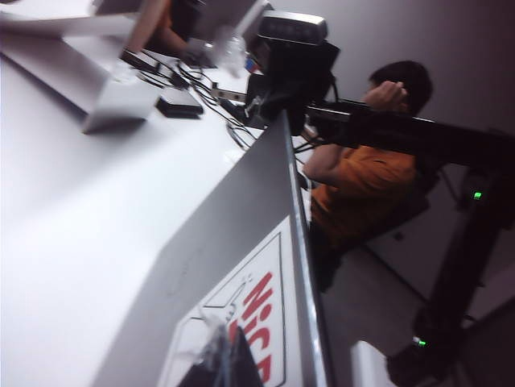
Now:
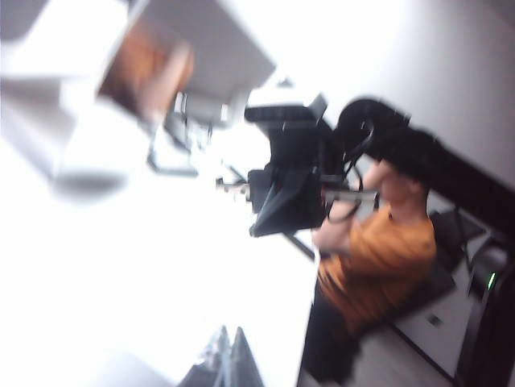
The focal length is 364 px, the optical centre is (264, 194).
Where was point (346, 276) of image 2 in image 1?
[331, 198]
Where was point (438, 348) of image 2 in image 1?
[401, 261]
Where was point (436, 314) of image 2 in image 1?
[401, 232]
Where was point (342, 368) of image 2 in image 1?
[324, 278]
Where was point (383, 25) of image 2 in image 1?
out of view
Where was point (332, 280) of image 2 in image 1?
[318, 204]
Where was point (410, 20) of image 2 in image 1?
out of view
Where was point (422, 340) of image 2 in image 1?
[387, 254]
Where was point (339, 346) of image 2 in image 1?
[322, 259]
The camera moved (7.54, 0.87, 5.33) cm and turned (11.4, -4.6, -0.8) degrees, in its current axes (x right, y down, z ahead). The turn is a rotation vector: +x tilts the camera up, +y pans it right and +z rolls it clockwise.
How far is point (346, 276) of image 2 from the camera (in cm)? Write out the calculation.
In image 1: (331, 198)
Lens distortion: small
With the camera's turn undone = (331, 198) rotated by (-11.4, 4.6, 0.8) degrees = (363, 274)
Parallax in x = 363 − 346 = 17 px
Pixels from centre = 363 − 264 = 99 px
Depth = (focal length × move right − pixels from centre × move ahead) ÷ parallax = (364 × 7.54 − 99 × 5.33) ÷ 17 = (2744.56 − 527.67) ÷ 17 = 2216.89 ÷ 17 = 130.4 cm
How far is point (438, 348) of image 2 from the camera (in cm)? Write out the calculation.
In image 1: (401, 261)
Lens distortion: small
With the camera's turn undone = (401, 261) rotated by (-11.4, 4.6, 0.8) degrees = (444, 346)
Parallax in x = 444 − 438 = 6 px, too small to triangulate
Estimated depth ≈ 310.1 cm
